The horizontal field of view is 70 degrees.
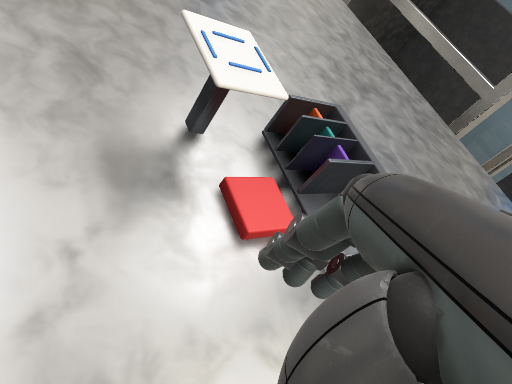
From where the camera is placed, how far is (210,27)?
47.0 centimetres

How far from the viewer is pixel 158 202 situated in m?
0.439

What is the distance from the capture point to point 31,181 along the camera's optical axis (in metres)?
0.373

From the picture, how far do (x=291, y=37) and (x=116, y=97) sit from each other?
65.6 cm

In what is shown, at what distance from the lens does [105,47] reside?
1.853 feet

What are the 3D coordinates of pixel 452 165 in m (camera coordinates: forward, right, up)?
(1.068, 0.574, 0.077)

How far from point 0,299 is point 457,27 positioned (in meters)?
2.761

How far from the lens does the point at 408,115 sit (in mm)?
1137

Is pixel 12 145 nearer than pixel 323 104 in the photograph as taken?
Yes

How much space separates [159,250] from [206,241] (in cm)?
6.1

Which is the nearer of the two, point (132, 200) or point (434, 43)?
point (132, 200)

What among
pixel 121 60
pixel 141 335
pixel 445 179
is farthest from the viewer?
pixel 445 179

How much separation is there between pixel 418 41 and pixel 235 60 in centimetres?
252.7

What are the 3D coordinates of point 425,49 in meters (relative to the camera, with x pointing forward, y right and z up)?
(2.488, 1.154, 0.970)

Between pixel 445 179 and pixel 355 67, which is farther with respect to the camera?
pixel 355 67

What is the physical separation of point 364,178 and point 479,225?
58mm

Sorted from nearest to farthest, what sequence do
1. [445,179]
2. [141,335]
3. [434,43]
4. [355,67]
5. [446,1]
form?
[141,335] → [445,179] → [355,67] → [434,43] → [446,1]

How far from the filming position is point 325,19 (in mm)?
1306

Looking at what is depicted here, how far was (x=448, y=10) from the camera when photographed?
93.20 inches

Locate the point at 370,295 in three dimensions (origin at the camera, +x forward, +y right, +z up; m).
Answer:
(0.086, 0.027, -0.024)

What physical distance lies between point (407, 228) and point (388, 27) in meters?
2.691

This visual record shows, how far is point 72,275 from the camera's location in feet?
1.110

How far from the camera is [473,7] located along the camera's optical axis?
88.68 inches
